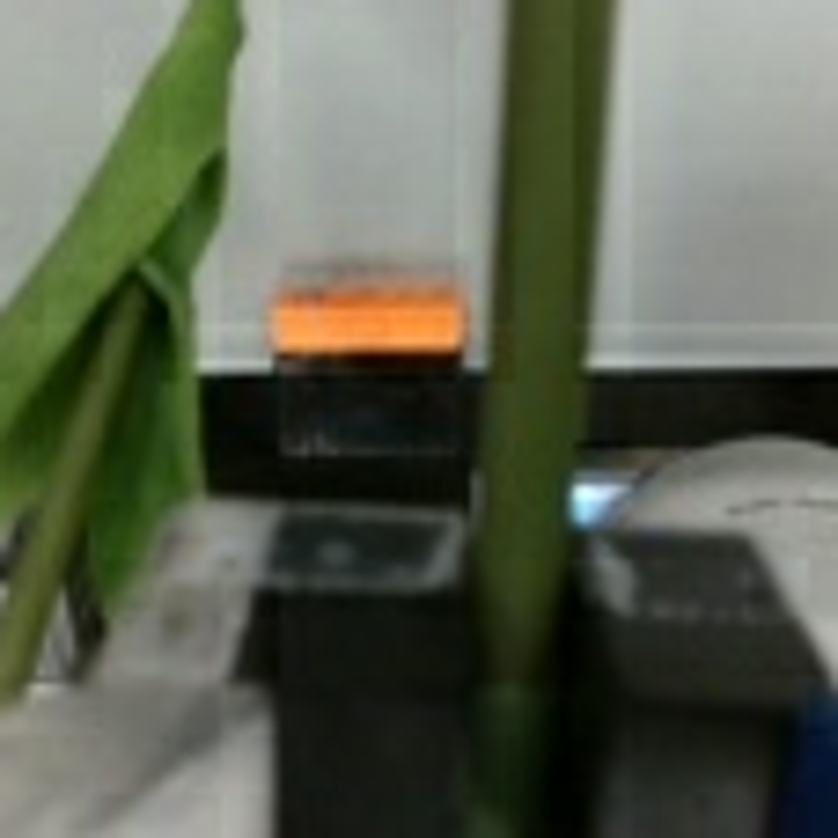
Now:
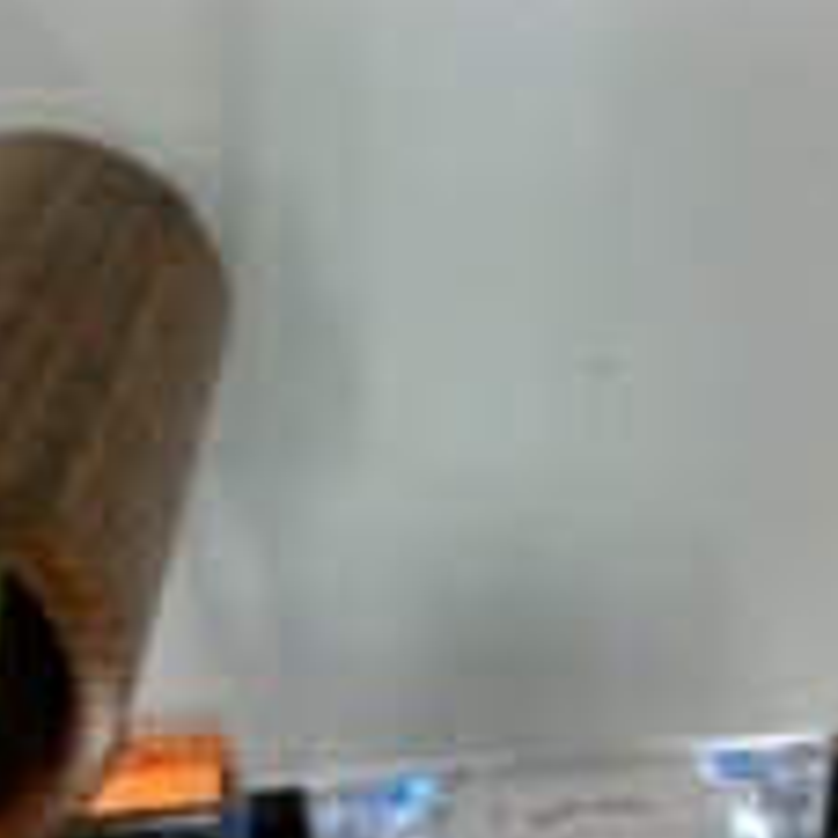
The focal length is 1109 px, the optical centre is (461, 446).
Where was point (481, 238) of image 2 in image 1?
out of view
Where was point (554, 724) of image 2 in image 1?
[815, 319]
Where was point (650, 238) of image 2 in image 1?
out of view
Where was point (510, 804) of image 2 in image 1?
[699, 504]
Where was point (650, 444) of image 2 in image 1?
out of view
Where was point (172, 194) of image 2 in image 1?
out of view
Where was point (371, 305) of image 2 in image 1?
out of view
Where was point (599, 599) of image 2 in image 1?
out of view
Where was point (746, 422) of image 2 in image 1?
out of view
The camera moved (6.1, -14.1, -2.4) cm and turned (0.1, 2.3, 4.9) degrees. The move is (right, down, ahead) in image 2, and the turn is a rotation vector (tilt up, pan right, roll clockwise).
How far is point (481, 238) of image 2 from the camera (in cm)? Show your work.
Same point in image 1: out of view, so can't triangulate
Depth by eye ≈ 29.6 cm
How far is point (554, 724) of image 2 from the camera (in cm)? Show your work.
Same point in image 1: (815, 319)
Lens distortion: small
Without the rotation = (815, 319) rotated by (-0.1, -2.3, -4.9) degrees = (755, 295)
Shift in y = 295 - 724 = -429 px
Pixels from centre = 295 - 446 = -151 px
Depth = (focal length * move down - pixels from centre * move ahead) / shift = (1109 * (-14.1) - (-151) * (-2.4)) / (-429) = (-15636.9 - 362.4) / (-429) = -15999.3 / (-429) = 37.3 cm
